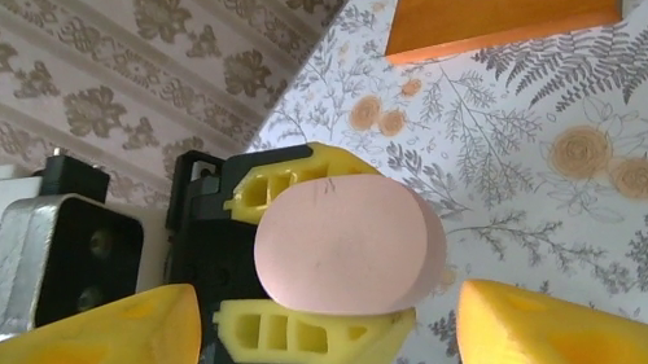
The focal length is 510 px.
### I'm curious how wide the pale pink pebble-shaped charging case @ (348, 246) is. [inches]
approx. 1.6 in

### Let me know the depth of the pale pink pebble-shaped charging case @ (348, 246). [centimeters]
approx. 14.6 cm

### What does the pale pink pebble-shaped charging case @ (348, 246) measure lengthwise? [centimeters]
approx. 6.0 cm

